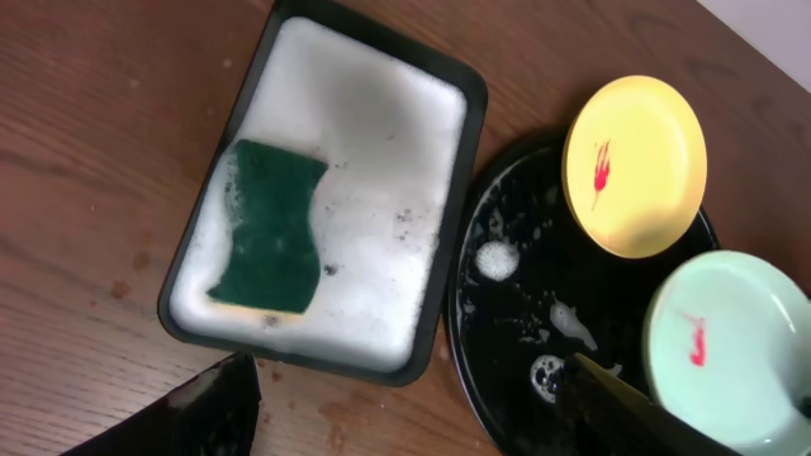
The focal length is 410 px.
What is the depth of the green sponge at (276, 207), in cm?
28.9
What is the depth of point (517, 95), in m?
0.420
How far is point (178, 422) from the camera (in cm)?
6.5
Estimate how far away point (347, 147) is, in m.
0.336
